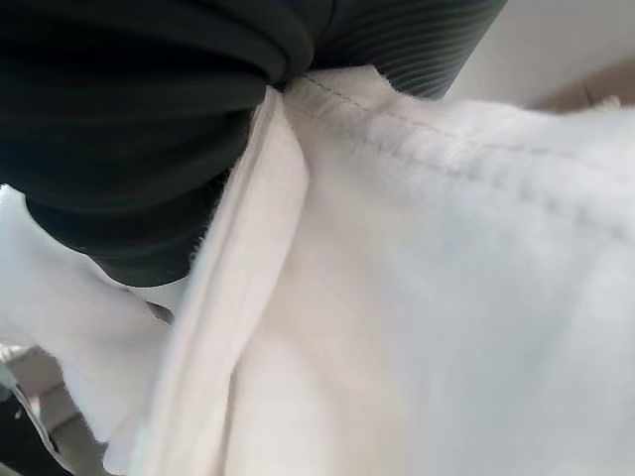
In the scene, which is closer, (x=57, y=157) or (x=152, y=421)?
(x=57, y=157)

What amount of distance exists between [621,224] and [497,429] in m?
0.052

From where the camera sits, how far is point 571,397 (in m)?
0.065

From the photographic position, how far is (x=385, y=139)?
0.074 metres

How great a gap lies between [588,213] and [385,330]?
51 millimetres

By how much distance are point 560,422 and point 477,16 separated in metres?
0.107

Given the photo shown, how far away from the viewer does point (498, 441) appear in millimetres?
74

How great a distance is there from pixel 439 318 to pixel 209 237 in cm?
5.8

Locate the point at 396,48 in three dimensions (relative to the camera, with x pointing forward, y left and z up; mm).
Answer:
(84, -25, 55)

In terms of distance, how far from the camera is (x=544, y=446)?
0.070m

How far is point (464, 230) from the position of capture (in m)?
0.072

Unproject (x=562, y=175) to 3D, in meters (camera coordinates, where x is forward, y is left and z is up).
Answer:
(0.066, -0.055, 0.016)

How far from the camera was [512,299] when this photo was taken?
7.0cm

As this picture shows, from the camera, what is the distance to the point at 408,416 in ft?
0.274

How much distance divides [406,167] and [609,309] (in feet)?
0.164

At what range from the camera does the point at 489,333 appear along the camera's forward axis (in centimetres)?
7.2

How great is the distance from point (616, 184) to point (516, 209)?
2.0 centimetres

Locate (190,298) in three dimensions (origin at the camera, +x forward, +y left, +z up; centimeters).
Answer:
(7.1, 2.5, -1.1)

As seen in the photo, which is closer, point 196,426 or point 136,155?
point 136,155

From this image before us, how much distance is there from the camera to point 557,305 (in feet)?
0.216

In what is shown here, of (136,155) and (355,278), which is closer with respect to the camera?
(136,155)
